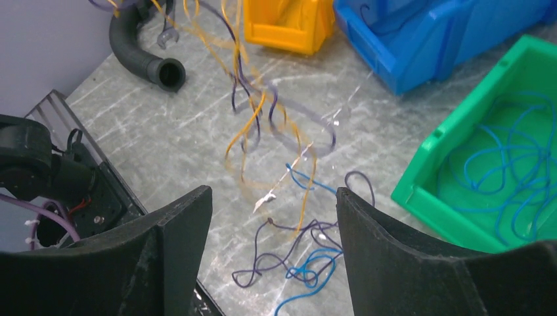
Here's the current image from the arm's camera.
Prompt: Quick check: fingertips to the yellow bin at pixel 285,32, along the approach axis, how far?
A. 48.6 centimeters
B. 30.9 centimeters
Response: B

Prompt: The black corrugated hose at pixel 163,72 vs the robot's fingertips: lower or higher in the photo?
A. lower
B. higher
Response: B

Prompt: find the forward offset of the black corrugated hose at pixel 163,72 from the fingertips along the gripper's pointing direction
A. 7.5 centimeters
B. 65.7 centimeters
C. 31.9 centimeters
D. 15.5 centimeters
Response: C

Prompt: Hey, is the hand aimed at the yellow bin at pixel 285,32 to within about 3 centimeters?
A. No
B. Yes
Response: A

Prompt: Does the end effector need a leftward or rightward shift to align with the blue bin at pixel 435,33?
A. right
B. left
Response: A

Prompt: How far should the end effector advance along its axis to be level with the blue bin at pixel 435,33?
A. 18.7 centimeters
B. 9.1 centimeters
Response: A

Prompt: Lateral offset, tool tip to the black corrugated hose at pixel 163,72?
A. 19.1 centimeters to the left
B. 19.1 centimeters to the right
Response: A

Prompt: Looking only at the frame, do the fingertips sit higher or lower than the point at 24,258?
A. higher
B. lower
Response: A

